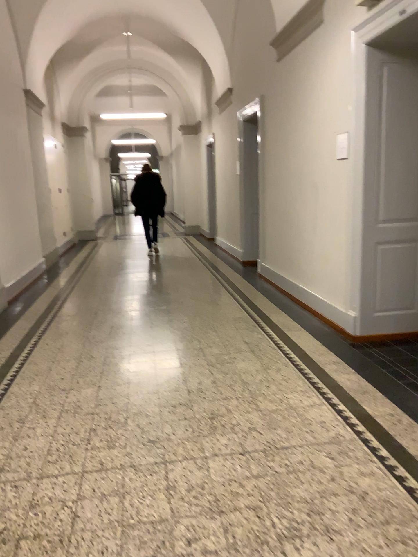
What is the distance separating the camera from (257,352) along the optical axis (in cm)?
373

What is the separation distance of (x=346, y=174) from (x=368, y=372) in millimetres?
1617

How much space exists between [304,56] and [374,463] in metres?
3.85

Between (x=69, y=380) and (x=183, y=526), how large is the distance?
1.72 meters

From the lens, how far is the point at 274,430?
8.36 feet

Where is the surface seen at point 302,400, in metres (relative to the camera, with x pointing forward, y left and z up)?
(2.89, -0.59, -0.80)

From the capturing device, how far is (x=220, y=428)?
8.47ft

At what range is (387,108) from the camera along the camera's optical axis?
3.62 metres

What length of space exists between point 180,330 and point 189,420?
1.67 meters

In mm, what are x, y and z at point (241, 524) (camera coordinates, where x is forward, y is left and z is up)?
(1850, -134, -1007)

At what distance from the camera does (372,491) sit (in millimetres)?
2025

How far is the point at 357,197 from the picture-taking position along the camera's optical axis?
12.2ft

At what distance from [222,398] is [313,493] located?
1.03 metres

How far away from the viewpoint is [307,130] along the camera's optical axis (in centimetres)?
460

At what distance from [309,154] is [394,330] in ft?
6.18

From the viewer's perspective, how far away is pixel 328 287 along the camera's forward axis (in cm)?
447

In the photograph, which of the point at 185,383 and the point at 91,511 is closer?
the point at 91,511

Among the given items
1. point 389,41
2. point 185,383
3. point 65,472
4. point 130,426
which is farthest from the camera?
point 389,41

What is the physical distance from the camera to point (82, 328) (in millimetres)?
4449

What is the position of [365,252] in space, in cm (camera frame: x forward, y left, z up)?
(377, -128, 16)

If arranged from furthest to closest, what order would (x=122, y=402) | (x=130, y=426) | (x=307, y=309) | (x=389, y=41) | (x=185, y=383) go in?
1. (x=307, y=309)
2. (x=389, y=41)
3. (x=185, y=383)
4. (x=122, y=402)
5. (x=130, y=426)

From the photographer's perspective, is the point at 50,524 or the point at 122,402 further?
the point at 122,402

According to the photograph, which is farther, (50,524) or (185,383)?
(185,383)
